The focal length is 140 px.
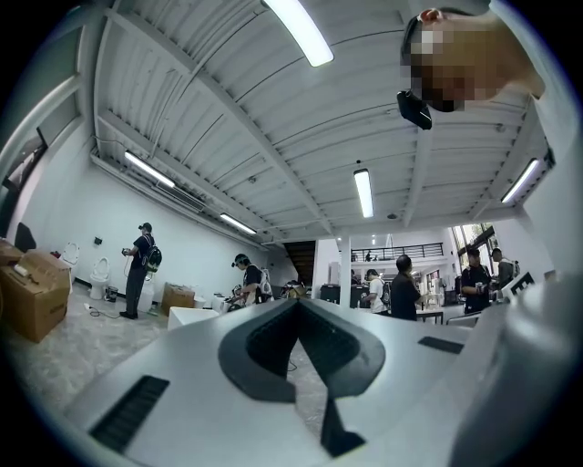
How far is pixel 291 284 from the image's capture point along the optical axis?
4.710 metres

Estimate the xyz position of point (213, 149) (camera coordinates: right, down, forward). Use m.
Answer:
(-1.269, -1.303, 1.780)

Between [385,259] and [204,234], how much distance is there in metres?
9.149

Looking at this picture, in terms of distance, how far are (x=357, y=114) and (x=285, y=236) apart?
12.617ft

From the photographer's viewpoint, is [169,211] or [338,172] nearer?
[338,172]

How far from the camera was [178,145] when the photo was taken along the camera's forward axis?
165.1 cm

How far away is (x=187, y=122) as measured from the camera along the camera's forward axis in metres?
1.317

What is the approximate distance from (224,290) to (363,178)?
15.762ft

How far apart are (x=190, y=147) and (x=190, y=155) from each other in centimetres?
20.1

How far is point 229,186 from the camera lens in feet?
8.609

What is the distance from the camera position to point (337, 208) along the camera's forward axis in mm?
2959

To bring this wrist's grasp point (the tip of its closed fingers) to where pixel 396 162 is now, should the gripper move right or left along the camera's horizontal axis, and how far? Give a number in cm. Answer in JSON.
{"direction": "right", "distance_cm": 150.0}

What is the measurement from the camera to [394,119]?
108.9 cm

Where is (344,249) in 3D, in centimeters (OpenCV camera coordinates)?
(132.6, 45.8, 350.1)

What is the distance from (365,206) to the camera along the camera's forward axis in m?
2.212

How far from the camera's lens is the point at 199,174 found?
232.6cm

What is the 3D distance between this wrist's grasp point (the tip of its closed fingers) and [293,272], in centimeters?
656.8

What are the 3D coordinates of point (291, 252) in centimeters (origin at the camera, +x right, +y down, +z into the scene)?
(-10.2, 76.4, 519.1)

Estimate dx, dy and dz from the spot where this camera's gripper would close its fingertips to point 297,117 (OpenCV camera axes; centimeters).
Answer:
(2.4, -138.0, 120.3)

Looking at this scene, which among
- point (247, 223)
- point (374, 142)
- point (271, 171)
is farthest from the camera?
point (247, 223)

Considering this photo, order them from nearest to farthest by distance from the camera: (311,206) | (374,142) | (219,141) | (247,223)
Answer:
(374,142)
(219,141)
(311,206)
(247,223)

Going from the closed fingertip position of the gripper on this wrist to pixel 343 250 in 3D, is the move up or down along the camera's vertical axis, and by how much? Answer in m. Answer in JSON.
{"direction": "down", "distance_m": 0.428}

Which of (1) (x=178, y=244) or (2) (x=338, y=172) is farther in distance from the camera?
(1) (x=178, y=244)

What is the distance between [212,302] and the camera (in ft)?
11.857

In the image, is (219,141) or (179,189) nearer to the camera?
(219,141)

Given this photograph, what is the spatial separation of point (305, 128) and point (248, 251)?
15.053 ft

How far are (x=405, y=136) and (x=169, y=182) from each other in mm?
3900
